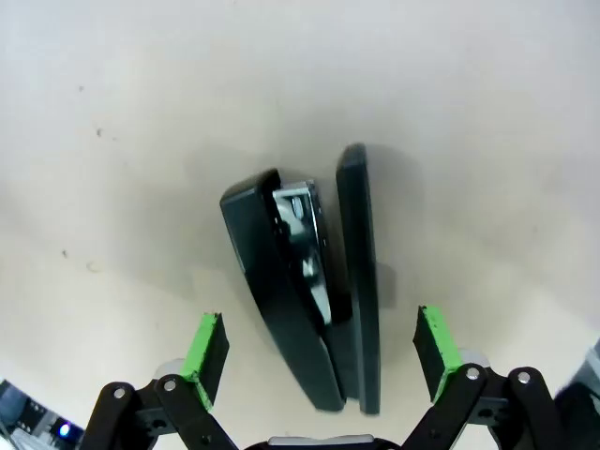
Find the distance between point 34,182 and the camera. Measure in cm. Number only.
15.2
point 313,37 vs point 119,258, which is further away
point 119,258
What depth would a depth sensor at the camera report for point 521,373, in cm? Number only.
8.4
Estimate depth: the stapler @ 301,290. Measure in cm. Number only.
12.7
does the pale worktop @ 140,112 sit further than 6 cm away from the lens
yes
